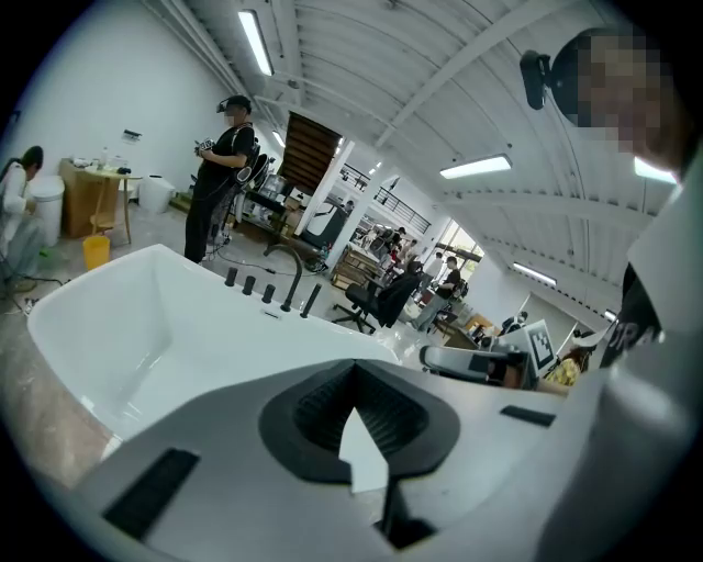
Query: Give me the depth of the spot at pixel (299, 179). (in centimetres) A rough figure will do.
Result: The camera is 431 centimetres from the spot at pixel (299, 179).
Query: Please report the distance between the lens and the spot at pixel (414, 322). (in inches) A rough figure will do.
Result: Depth: 133 inches.
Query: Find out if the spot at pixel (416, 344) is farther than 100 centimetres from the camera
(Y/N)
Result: Y
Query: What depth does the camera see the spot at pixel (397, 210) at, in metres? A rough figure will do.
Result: About 5.12 metres from the camera.
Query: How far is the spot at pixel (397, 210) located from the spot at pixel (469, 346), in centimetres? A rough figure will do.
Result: Around 472 centimetres, point to point.
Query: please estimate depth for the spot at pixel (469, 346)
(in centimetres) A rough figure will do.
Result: Somewhere near 148 centimetres.
